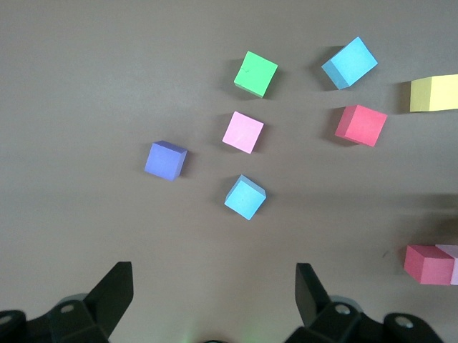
Q: If the aim is to nudge the red block at (428,264) so it ends up further from the green cube at (256,71), should the gripper contact the red block at (428,264) on its left or right side from the camera's perspective?
A: left
Q: If I pad the canvas so the pink cube at (361,123) ends up centred, which side needs no padding, right or left?
A: left
Q: Turn the image a quarter turn counterclockwise. Which of the green cube at (256,71) or the red block at (428,264) would then be further right?
A: the red block
Q: Scanning the image from left to right, is the pink cube at (361,123) passed before the pale yellow foam cube at (434,93)?
A: yes
Q: If image x increased to the left instead, would the x of the red block at (428,264) minus the x of the green cube at (256,71) be negative or positive?
A: negative
